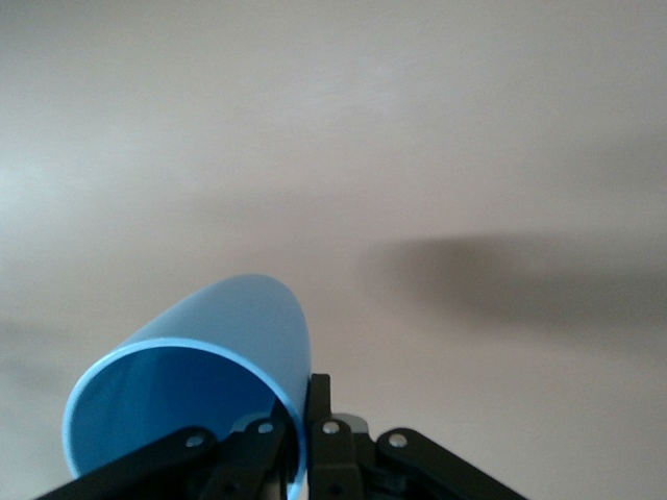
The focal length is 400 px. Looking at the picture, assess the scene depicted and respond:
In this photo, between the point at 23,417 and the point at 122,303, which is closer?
the point at 122,303

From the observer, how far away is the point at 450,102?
0.887 ft

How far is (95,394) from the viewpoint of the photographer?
0.134m

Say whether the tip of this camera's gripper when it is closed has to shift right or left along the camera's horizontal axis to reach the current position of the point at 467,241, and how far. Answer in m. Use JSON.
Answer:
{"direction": "right", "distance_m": 0.107}

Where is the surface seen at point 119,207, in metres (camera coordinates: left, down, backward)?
(0.251, -0.051, -0.463)

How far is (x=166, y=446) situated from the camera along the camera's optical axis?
0.107m

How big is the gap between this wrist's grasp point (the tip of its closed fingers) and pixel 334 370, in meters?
0.233

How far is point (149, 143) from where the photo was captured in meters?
0.410

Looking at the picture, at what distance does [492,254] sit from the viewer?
28.9 cm

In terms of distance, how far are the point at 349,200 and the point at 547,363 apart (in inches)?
7.60

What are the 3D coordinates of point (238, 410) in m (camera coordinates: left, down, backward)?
(0.047, 0.077, -0.194)

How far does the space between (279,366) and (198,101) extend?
312mm

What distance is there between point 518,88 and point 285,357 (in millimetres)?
222

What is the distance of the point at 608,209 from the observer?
249 mm

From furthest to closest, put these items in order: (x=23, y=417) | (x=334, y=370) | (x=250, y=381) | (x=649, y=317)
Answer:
1. (x=23, y=417)
2. (x=334, y=370)
3. (x=649, y=317)
4. (x=250, y=381)

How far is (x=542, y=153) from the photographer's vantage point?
0.255 metres

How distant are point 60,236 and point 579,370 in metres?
0.609

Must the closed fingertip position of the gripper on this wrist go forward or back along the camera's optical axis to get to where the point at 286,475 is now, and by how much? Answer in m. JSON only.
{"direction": "back", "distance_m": 0.040}

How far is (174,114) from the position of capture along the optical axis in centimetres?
38.3

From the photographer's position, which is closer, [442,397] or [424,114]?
[424,114]

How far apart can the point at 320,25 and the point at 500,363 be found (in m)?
0.289

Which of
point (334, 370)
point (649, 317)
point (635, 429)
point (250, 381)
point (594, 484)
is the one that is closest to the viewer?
point (250, 381)

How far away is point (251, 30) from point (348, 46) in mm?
87

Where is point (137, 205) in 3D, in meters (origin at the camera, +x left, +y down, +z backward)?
(0.222, -0.051, -0.448)

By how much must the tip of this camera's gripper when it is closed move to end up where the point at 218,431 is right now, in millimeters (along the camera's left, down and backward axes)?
(43, 22, -18)

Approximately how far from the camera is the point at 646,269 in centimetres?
24.9

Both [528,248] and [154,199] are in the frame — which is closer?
[528,248]
